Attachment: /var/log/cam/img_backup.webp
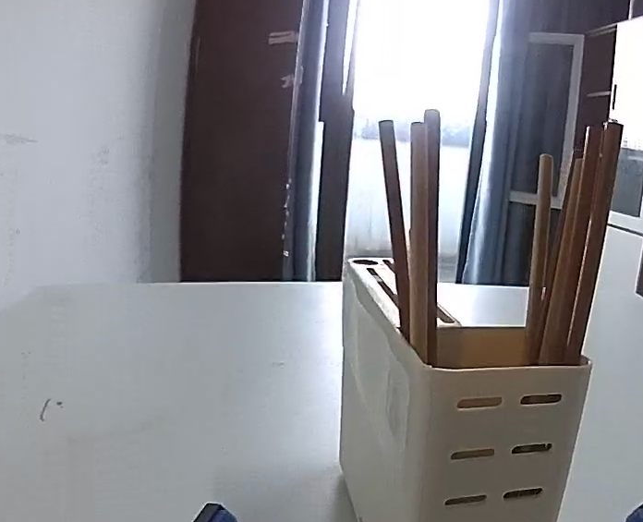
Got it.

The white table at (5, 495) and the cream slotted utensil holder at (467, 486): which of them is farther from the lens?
the white table

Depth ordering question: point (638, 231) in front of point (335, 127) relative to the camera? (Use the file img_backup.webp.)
yes

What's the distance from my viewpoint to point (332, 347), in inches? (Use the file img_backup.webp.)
about 28.4 inches

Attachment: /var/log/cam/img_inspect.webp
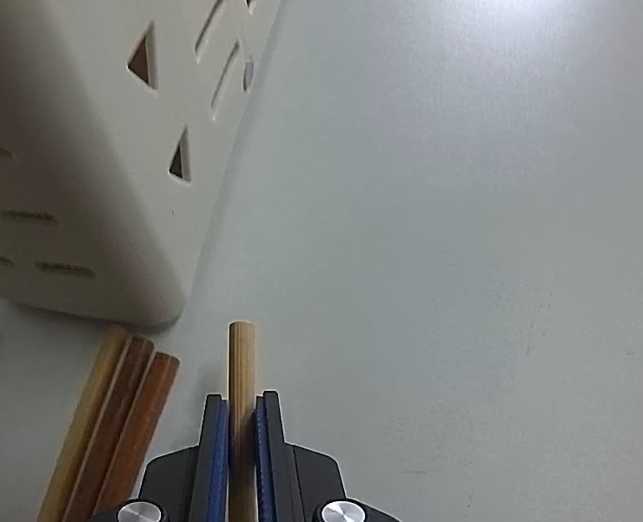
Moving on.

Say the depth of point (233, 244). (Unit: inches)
about 6.5 inches

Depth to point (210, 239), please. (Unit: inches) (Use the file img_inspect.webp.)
about 6.6 inches

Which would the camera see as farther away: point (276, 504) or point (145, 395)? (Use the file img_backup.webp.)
point (145, 395)

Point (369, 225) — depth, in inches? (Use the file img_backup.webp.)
about 121.6 inches

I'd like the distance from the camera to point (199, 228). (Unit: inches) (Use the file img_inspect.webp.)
about 6.1 inches

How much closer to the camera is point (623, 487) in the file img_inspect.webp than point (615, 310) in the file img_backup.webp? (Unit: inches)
32.7 inches

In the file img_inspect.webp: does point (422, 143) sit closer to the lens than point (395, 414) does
no

